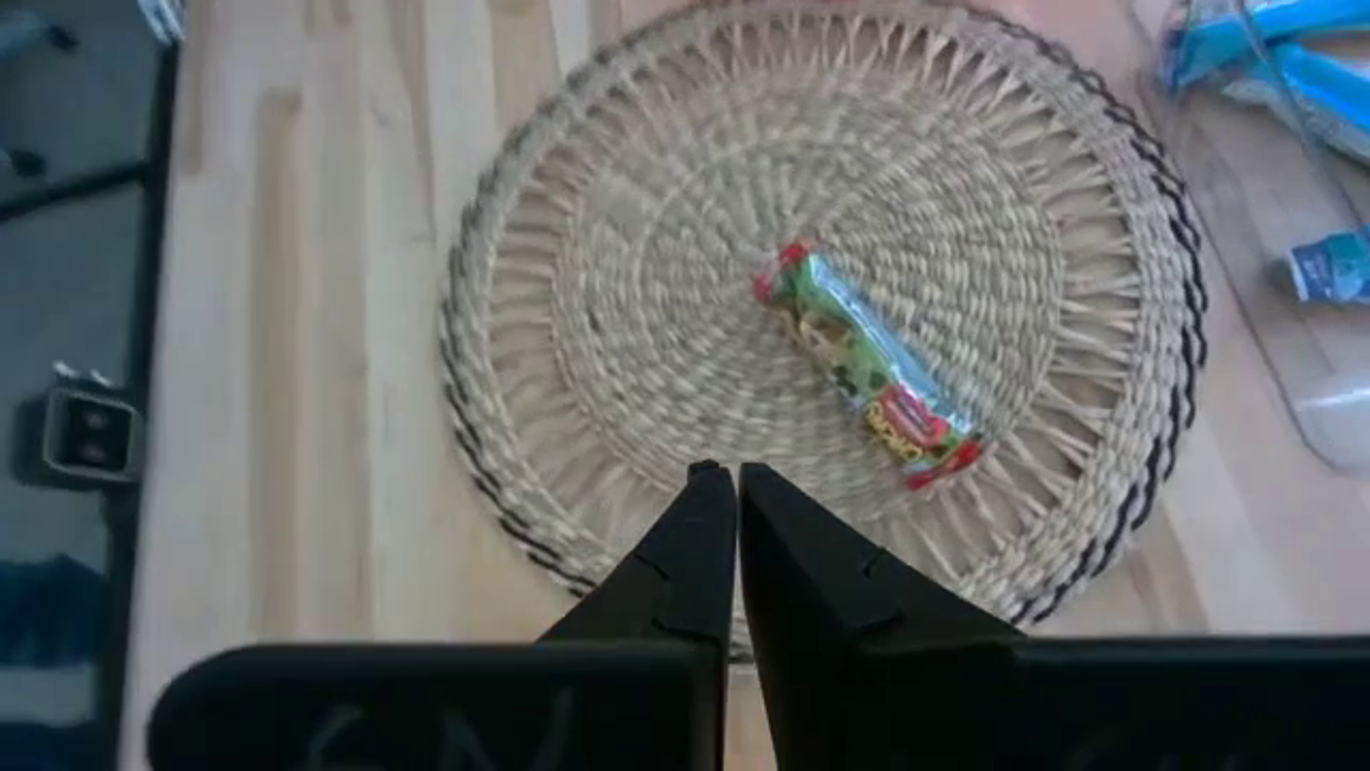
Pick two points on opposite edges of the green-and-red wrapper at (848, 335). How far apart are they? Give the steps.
True span ~ 12.6 cm
Edge pixels: (781, 249), (956, 472)
Span in the image = sqrt((956 - 781)**2 + (472 - 249)**2) = 283 px
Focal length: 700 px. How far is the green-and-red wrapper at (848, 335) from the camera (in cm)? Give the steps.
Distance from the camera = focal length * true span / span in the image = 700 * 12.6 / 283 = 31.2 cm
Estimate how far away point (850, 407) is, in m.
0.33
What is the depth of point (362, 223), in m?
0.42
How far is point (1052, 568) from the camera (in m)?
0.29
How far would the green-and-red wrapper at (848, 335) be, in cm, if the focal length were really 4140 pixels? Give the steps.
Distance from the camera = focal length * true span / span in the image = 4140 * 12.6 / 283 = 184.3 cm
